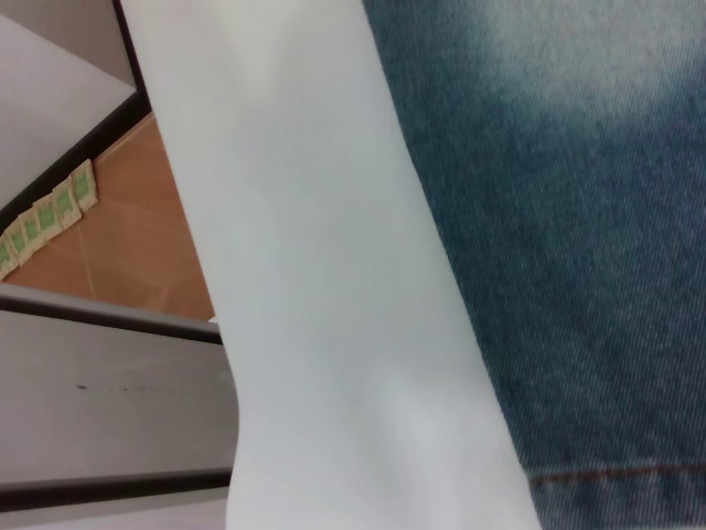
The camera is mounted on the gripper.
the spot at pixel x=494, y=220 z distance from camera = 21.8 cm
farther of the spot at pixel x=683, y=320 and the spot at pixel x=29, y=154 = The spot at pixel x=29, y=154
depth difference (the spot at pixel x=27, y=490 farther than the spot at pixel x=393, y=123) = 17.8 cm
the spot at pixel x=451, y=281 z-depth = 22.3 cm
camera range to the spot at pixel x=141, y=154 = 143.7 cm
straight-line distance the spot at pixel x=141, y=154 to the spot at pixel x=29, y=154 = 25.2 cm
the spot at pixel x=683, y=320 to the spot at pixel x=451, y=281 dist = 7.0 cm
